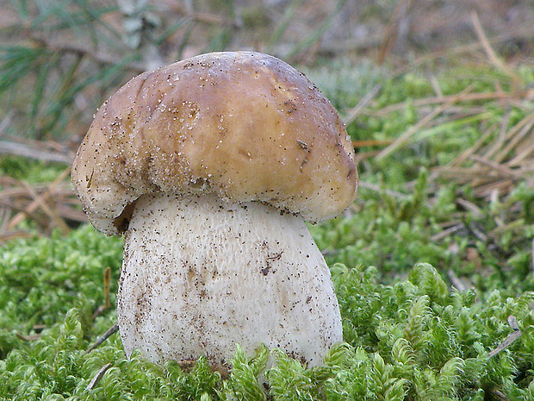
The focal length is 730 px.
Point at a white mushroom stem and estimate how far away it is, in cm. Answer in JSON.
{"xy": [222, 283], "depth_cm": 20.7}
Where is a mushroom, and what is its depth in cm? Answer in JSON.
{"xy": [220, 207], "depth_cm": 21.2}
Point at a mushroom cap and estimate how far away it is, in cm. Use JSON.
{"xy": [216, 140], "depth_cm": 19.3}
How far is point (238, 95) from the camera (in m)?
0.197
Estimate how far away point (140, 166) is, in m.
0.201
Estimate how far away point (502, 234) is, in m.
0.310
